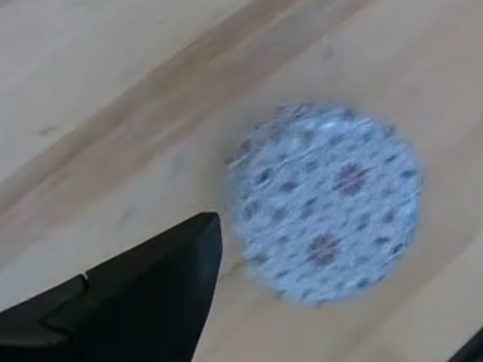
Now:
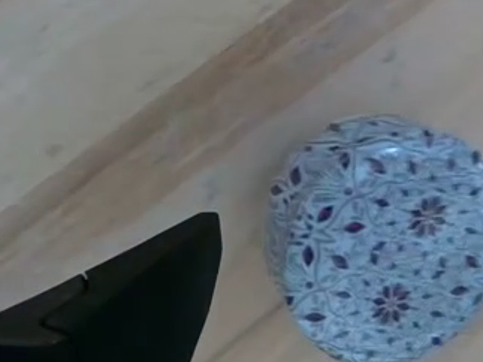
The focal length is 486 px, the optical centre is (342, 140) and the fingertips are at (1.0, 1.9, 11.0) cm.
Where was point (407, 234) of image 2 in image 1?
[334, 192]
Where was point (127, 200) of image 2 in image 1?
[108, 172]
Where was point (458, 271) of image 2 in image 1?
[379, 224]
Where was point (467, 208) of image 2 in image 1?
[384, 172]
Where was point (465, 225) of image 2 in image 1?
[383, 186]
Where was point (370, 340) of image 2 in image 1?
[307, 279]
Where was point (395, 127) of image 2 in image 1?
[325, 107]
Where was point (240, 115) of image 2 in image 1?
[202, 100]
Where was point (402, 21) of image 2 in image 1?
[342, 21]
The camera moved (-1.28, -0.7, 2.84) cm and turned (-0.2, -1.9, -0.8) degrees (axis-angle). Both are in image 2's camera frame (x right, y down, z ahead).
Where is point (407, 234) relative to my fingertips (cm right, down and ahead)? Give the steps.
Same point in image 1: (334, 192)
Lens distortion: small
Corrected for the turn = (334, 192) rotated by (0.2, 1.9, 0.8) degrees = (349, 190)
Shift in x = 349 - 407 = -58 px
Pixels from centre = 349 - 342 = 7 px
Depth = (focal length * move right - pixels from centre * move ahead) / shift = (486 * (-1.28) - 7 * 2.84) / (-58) = (-622.08 - 19.88) / (-58) = -641.96 / (-58) = 11.1 cm
Right of the camera = (x - centre x) * depth / focal length = (407 - 342) * 11.1 / 486 = 1.5 cm
Down from the camera = (y - centre y) * depth / focal length = (234 - 140) * 11.1 / 486 = 2.1 cm
Offset = (right, down, depth) - fingertips = (1.5, 2.1, 11.1) - (1.0, 1.9, 11.0) = (0.5, 0.2, 0.1) cm
Would closing now pinch that exact spot? yes
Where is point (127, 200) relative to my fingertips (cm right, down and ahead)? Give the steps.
Same point in image 1: (108, 172)
Lens distortion: small
Corrected for the turn = (108, 172) rotated by (0.2, 1.9, 0.8) degrees = (127, 167)
Shift in y = 167 - 200 = -33 px
Pixels from centre = 167 - 140 = 27 px
Depth = (focal length * move down - pixels from centre * move ahead) / shift = (486 * (-0.7) - 27 * 2.84) / (-33) = (-340.2 - 76.68) / (-33) = -416.88 / (-33) = 12.6 cm
Right of the camera = (x - centre x) * depth / focal length = (127 - 342) * 12.6 / 486 = -5.6 cm
Down from the camera = (y - centre y) * depth / focal length = (200 - 140) * 12.6 / 486 = 1.6 cm
Offset = (right, down, depth) - fingertips = (-5.6, 1.6, 12.6) - (1.0, 1.9, 11.0) = (-6.6, -0.3, 1.6) cm
Would closing now pinch that exact spot? no
